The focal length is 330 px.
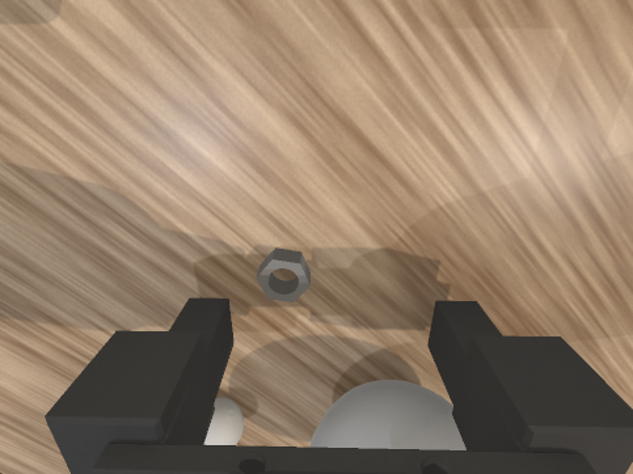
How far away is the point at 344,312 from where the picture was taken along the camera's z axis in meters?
0.13

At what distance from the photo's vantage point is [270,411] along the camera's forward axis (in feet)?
0.50

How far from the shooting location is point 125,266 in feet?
0.39

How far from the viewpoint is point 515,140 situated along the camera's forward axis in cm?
10.0

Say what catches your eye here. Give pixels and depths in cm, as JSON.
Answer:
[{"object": "nut", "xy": [283, 286], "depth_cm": 11.8}, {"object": "bulb", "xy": [226, 423], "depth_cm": 13.3}, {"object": "ball", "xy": [389, 419], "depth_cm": 10.5}]

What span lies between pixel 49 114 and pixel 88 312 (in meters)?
0.07

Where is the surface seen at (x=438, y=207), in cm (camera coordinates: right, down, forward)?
(4.0, -1.0, 10.9)

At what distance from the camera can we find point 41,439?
16.4cm

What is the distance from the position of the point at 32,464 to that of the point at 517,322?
25.1 cm

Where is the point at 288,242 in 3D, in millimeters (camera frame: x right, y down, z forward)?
(-10, 2, 115)

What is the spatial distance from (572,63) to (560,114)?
1.3 cm

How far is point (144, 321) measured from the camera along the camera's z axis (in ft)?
0.43

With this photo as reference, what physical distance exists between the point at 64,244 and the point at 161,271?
3.4 centimetres

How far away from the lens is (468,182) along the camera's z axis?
105 mm

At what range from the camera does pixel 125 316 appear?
129 millimetres

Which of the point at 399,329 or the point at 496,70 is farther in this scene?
the point at 399,329

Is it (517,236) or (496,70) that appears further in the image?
(517,236)
